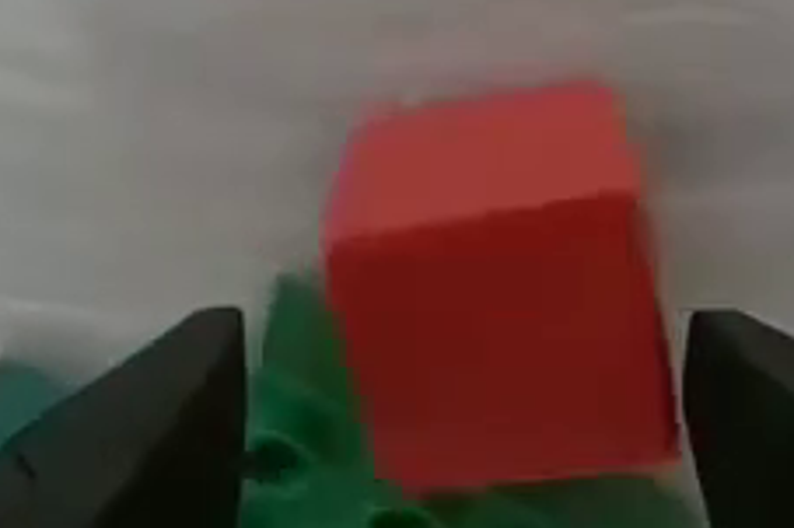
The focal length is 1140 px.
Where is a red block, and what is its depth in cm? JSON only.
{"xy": [494, 302], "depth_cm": 10.4}
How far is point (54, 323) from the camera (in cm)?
15.4
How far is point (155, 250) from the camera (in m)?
0.147
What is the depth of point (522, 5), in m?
0.128
